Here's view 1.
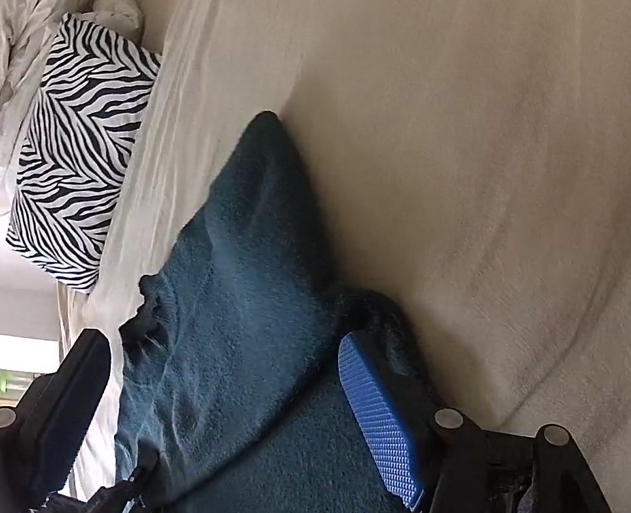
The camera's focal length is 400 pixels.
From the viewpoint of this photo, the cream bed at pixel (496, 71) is 124 millimeters away.
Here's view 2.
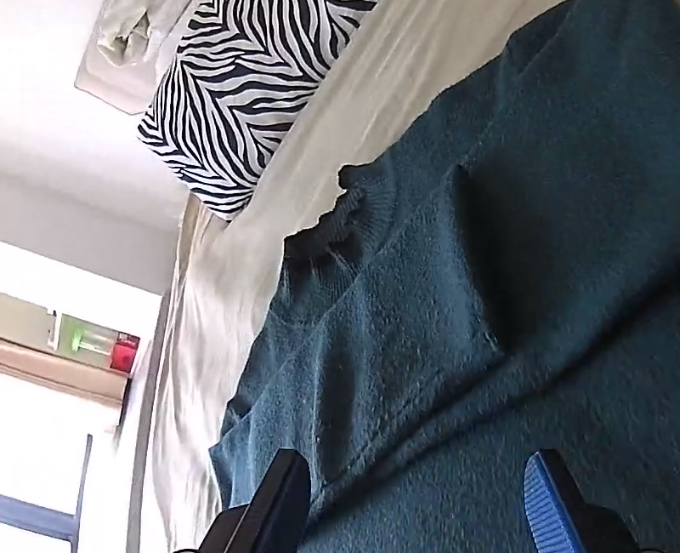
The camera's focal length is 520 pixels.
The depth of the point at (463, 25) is 334 millimeters.
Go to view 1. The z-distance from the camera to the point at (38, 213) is 714 millimeters.
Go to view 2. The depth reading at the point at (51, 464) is 2544 millimeters.
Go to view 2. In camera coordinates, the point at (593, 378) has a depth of 146 millimeters.
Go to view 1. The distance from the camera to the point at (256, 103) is 260 millimeters.
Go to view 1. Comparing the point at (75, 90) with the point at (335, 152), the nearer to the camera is the point at (335, 152).
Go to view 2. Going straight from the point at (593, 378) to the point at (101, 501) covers 2859 millimeters.
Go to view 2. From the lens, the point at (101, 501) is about 2392 millimeters away.
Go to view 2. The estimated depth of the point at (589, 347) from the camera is 151 millimeters.
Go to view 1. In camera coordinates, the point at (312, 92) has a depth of 212 millimeters.
